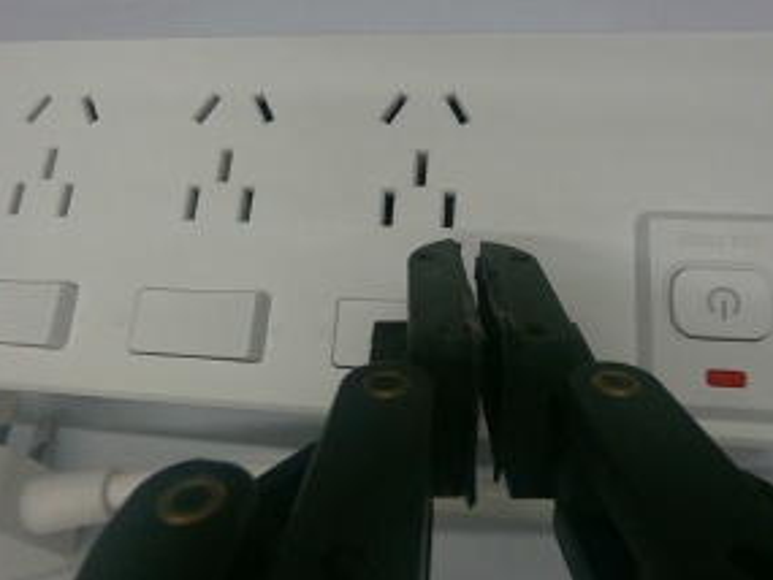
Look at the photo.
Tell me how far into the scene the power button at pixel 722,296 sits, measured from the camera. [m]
roughly 0.109 m

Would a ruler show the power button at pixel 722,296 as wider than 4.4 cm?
no

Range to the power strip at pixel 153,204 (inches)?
roughly 5.2 in

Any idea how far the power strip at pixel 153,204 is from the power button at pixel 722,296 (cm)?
roughly 11.9 cm

